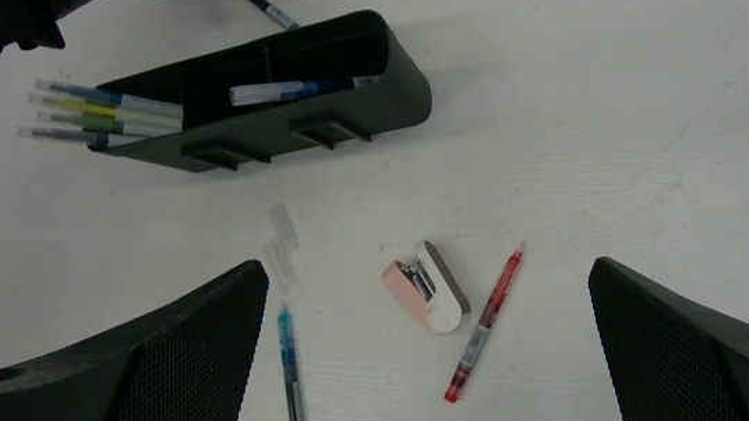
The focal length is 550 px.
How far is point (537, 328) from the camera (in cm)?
37.9
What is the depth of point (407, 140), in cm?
42.6
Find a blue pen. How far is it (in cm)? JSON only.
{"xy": [285, 322], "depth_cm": 43.2}
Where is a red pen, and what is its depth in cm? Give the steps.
Pixel: (501, 289)
Edge pixels: (449, 401), (523, 243)
Span in pixels = √((523 − 449)² + (401 − 243)²) = 174 px
True span ≈ 12.2 cm
Distance = focal length × true span ÷ span in pixels = 550 × 12.2 ÷ 174 = 38.6 cm
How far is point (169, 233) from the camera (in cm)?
47.8
